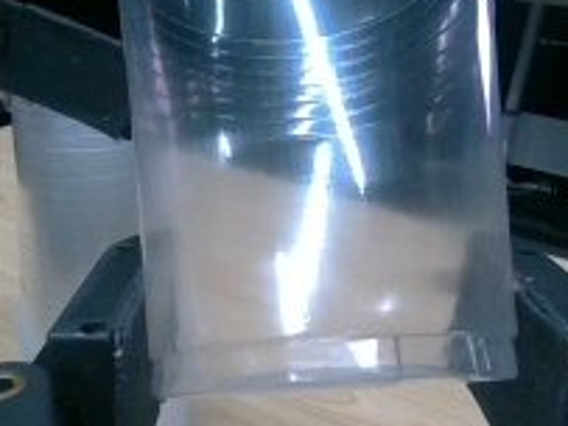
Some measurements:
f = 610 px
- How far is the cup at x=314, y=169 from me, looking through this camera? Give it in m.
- approx. 0.066 m
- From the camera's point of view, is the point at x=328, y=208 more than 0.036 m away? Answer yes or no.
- yes
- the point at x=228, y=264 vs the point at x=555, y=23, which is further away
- the point at x=555, y=23
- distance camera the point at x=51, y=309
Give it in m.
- approx. 0.218 m
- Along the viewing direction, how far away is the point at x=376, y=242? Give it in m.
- approx. 0.067 m
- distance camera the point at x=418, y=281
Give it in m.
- approx. 0.067 m
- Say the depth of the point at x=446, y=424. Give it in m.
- approx. 0.329 m
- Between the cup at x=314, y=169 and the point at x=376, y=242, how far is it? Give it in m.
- approx. 0.010 m
